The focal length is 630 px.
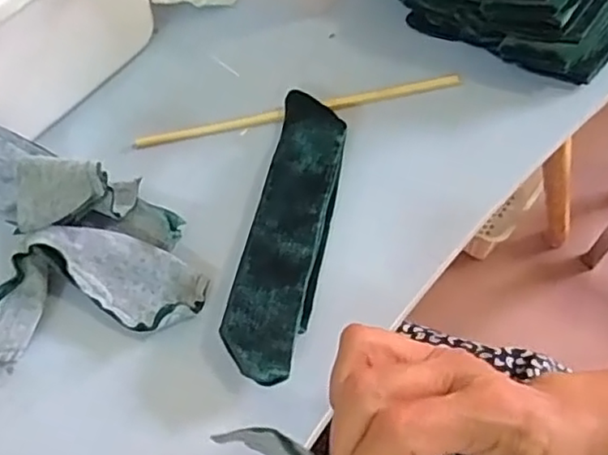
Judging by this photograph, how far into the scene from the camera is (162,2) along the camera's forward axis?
0.47 meters

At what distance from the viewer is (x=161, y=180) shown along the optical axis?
422mm

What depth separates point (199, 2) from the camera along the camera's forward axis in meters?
0.48

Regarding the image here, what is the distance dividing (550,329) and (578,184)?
262 mm

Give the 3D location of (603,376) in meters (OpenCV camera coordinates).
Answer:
(0.152, 0.076, 0.322)

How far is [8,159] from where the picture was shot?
403 mm

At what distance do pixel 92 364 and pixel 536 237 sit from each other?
89.5cm

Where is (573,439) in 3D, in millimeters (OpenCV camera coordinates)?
(115, 91, 271)

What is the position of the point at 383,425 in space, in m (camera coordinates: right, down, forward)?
(0.029, 0.073, 0.232)

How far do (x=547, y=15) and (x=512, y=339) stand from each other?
2.558 ft

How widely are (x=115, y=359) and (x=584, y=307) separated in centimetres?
94.1

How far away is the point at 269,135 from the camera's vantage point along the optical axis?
43.7cm

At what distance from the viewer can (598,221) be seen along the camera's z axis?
1148 mm

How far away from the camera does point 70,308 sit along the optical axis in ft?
1.24

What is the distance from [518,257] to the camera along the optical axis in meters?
1.09

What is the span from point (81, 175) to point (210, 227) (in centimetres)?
9.1

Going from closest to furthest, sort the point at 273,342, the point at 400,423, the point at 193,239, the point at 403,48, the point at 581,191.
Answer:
the point at 400,423
the point at 273,342
the point at 193,239
the point at 403,48
the point at 581,191

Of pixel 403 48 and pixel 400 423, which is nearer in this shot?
pixel 400 423

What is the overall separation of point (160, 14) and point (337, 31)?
5.37 inches

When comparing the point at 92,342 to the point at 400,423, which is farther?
the point at 92,342

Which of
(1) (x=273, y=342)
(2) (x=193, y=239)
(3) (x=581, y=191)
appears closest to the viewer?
(1) (x=273, y=342)

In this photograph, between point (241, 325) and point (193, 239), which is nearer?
point (241, 325)

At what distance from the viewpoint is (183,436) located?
1.124ft
